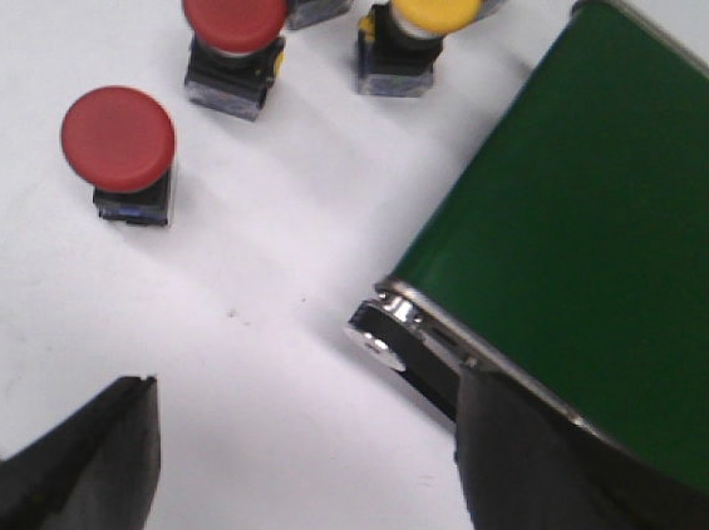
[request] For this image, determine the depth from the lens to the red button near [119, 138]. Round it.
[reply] 0.21 m, roughly.
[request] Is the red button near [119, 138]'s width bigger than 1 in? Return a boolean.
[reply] true
